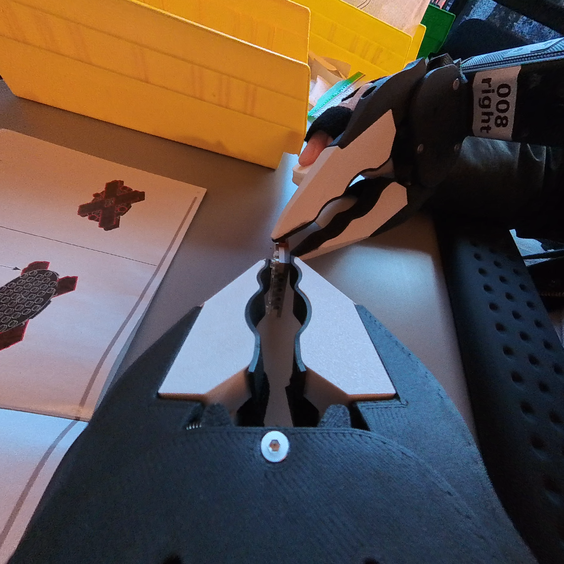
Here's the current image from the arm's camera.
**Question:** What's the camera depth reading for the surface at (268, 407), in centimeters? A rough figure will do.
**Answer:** Estimated at 15 cm.

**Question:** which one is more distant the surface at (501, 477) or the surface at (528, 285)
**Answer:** The surface at (528, 285) is deeper.

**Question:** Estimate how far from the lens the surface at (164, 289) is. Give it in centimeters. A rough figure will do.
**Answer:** The depth is 17 cm.

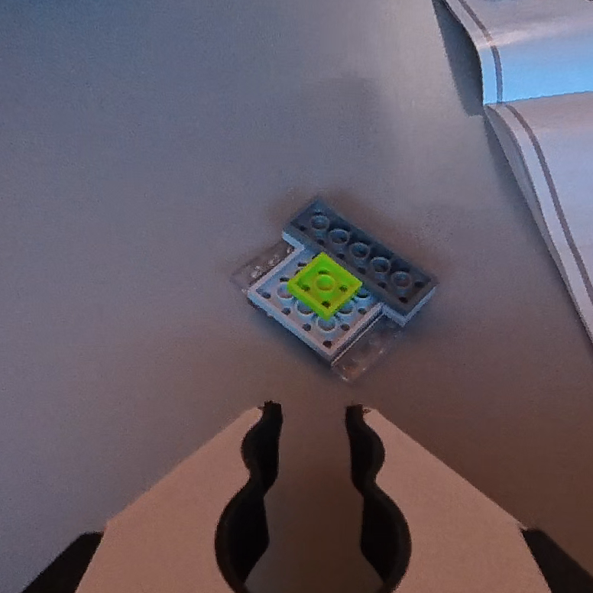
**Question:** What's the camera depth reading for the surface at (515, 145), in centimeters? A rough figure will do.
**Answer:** Estimated at 24 cm.

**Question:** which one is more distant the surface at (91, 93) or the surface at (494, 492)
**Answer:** The surface at (91, 93) is deeper.

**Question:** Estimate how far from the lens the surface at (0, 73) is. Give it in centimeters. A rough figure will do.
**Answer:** The depth is 26 cm.

